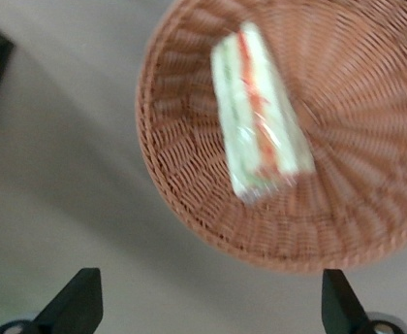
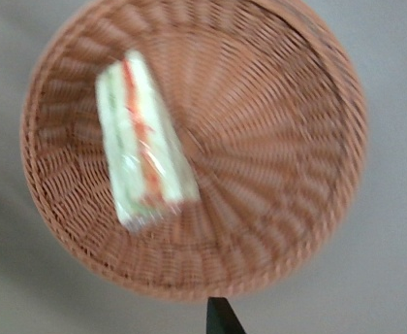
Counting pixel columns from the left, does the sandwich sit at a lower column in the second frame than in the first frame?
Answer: yes
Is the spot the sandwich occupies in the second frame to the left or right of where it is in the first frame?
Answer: left
